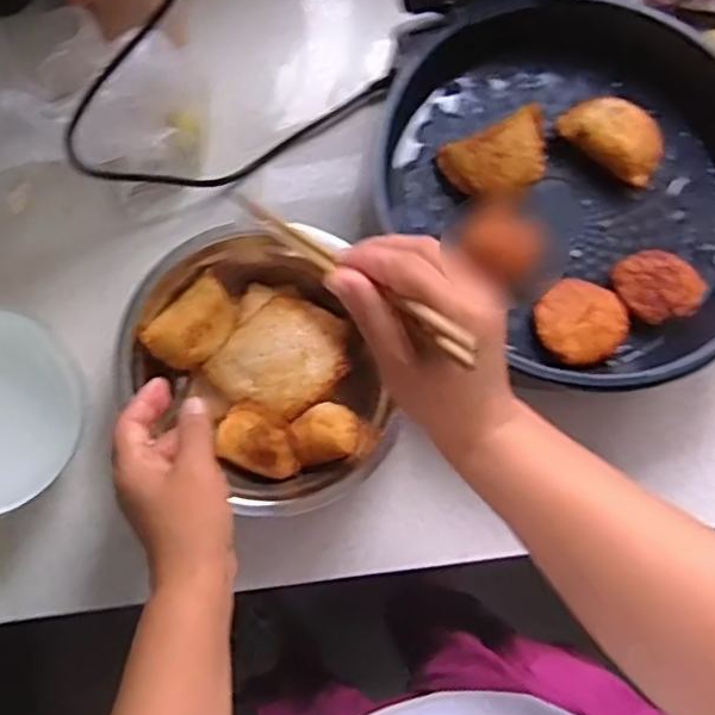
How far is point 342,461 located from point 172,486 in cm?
17.1

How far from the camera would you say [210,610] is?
1.265 feet

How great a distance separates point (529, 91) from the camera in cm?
63.7

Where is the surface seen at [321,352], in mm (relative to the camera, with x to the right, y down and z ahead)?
(-35, -5, 564)

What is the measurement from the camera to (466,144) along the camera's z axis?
1.927ft

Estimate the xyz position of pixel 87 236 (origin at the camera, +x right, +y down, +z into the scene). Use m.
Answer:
(-0.235, -0.105, 0.579)

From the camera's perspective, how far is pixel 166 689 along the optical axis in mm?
354

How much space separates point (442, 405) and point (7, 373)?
304 millimetres

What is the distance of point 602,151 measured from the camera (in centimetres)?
61.4

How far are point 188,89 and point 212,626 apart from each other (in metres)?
0.41

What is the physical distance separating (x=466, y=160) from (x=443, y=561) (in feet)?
1.03

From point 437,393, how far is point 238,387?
20.8cm

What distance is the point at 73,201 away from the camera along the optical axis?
567 millimetres

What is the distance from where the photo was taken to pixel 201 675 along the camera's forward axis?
0.37 metres

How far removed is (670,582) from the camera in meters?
0.37

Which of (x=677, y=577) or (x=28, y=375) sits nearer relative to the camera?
(x=677, y=577)

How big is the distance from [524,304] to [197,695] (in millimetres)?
377

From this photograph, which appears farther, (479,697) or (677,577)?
(479,697)

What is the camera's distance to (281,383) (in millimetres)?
554

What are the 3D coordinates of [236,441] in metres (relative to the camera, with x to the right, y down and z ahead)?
(-0.098, 0.063, 0.540)
